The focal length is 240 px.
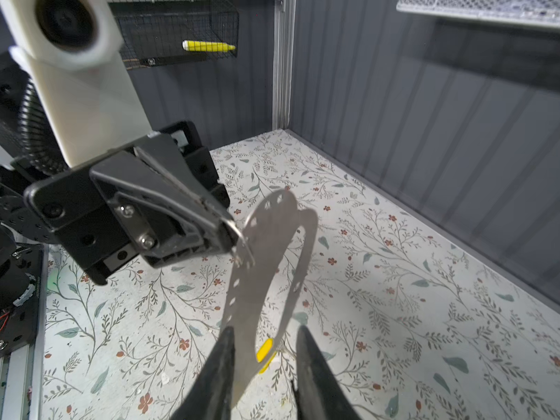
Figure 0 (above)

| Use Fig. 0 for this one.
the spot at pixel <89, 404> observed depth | 0.296 m |
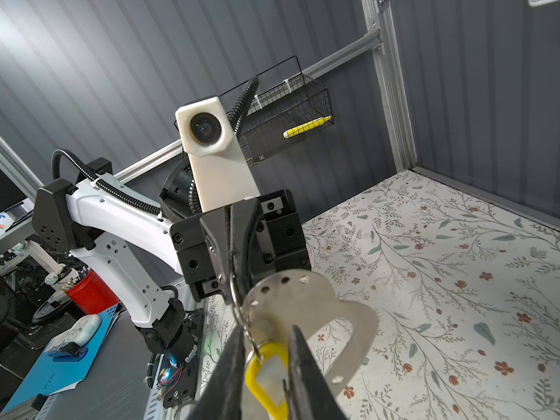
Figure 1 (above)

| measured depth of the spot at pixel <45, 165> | 0.606 m |
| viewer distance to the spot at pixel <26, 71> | 0.523 m |
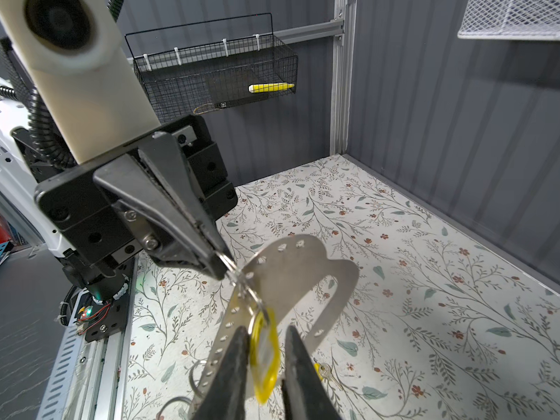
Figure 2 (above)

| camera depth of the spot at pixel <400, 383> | 0.347 m |
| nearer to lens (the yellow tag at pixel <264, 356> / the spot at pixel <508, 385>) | The yellow tag at pixel <264, 356> |
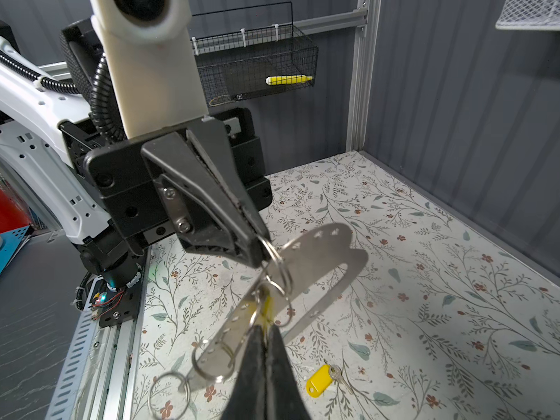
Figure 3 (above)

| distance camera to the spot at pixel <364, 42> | 0.709 m |
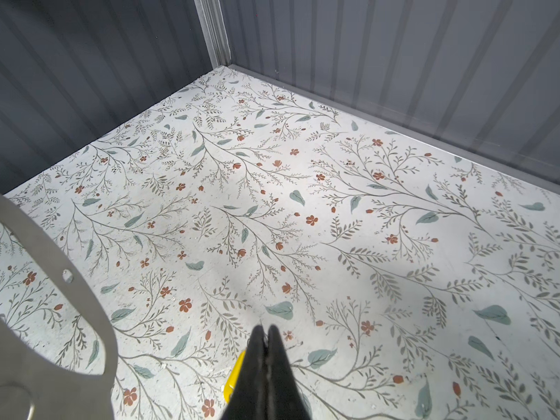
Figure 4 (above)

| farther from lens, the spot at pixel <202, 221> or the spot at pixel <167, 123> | The spot at pixel <167, 123> |
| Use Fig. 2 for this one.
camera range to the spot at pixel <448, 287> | 0.451 m |
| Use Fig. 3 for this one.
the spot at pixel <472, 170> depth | 0.556 m |
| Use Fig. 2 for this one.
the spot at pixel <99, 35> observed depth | 0.095 m |
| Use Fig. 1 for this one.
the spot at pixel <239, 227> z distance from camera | 0.142 m |
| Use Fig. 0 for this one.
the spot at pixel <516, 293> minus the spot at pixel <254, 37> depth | -0.256 m |
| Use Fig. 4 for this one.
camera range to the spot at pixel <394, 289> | 0.288 m |
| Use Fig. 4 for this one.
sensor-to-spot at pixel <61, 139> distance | 0.511 m |
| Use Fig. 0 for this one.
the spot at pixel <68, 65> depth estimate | 0.098 m |
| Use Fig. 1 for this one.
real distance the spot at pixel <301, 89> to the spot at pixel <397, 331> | 0.574 m |
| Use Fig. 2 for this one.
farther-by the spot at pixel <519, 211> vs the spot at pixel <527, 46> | 0.082 m |
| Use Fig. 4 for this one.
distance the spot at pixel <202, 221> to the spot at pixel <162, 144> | 0.228 m |
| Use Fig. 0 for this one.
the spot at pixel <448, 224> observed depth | 0.554 m |
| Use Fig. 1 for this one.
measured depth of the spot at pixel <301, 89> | 0.653 m |
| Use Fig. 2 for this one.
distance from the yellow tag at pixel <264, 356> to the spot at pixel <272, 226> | 0.531 m |
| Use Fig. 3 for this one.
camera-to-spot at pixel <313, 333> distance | 0.403 m |
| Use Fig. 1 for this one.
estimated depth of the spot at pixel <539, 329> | 0.343 m |
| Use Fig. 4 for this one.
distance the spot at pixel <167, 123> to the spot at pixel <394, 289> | 0.537 m |
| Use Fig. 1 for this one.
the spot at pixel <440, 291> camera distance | 0.434 m |
